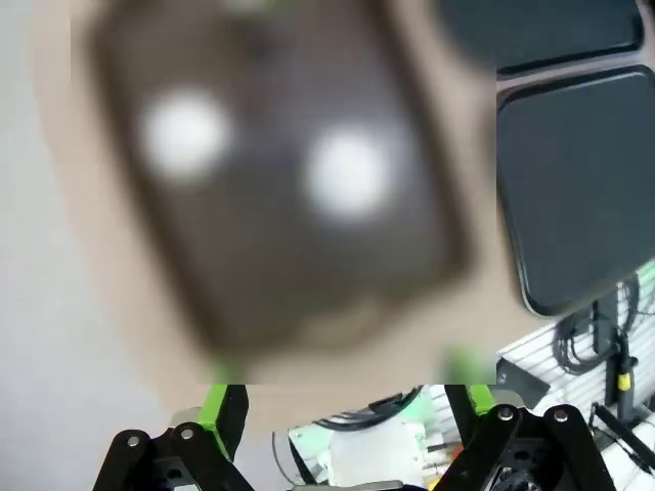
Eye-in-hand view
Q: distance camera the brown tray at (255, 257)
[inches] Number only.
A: 14
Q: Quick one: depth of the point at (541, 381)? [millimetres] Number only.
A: 608
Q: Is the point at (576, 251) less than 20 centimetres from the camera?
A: Nope
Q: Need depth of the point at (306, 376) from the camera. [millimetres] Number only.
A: 387
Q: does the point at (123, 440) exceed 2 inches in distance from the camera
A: Yep
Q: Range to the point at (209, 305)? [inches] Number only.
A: 14
